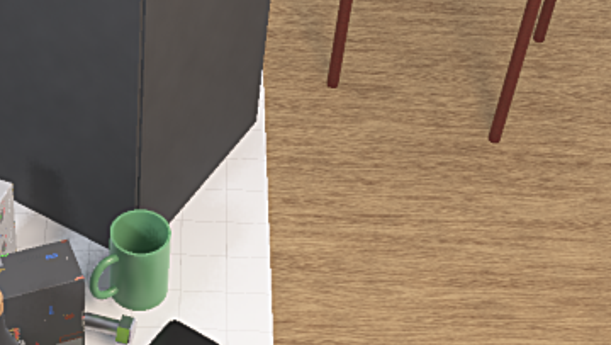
### Looking at this photo, what's the depth of the point at column 112, row 257? [m]
1.52 m.

### The box at column 41, row 305 — depth? [m]
1.39 m.

### Say which is more distant from the camera: the point at column 228, row 145 or the point at column 24, row 22.
The point at column 228, row 145.

